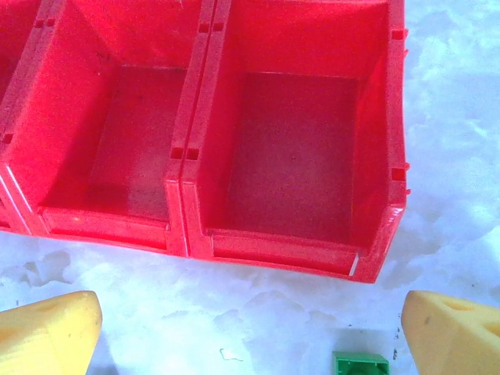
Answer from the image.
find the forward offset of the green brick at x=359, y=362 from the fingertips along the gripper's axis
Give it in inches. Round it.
The forward distance from the fingertips along the approach axis to the green brick at x=359, y=362 is 2 inches.
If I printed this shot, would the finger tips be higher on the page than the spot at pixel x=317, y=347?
Yes.
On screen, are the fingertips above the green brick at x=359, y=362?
Yes.
